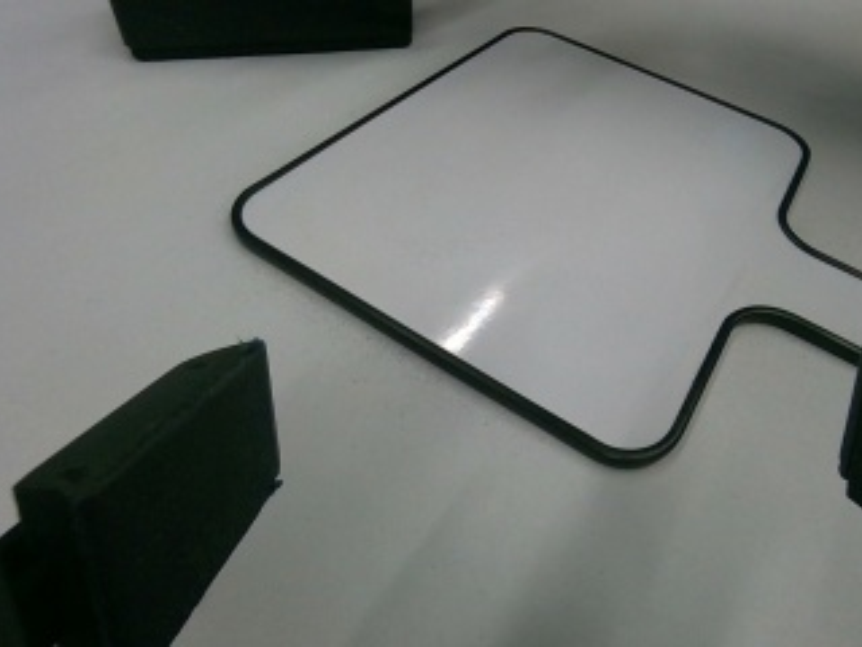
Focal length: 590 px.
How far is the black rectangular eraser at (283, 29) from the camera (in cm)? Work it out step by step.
True size ≈ 12.3 cm
Opposite edges: (119, 29), (410, 29)
Apparent size = 410 − 119 = 291 px
Distance from the camera = focal length × true size ÷ apparent size = 590 × 12.3 ÷ 291 = 24.9 cm
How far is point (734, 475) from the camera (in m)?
0.157
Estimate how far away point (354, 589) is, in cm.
12.8
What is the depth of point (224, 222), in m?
0.196
